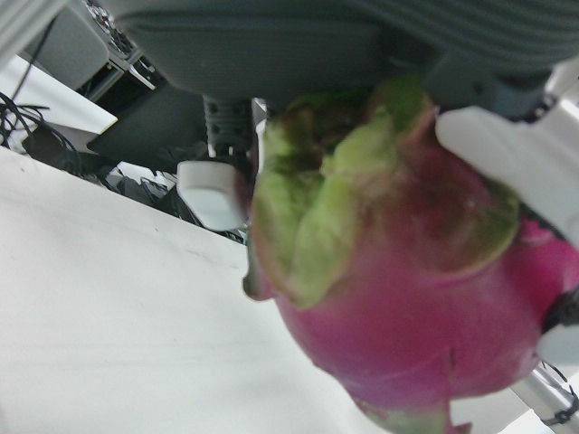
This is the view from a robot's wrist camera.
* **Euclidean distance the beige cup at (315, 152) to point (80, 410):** beige cup not visible
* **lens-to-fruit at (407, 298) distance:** 97mm
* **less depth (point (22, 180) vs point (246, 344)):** point (22, 180)
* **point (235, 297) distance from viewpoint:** 972mm
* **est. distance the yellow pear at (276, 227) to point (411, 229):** not in this picture
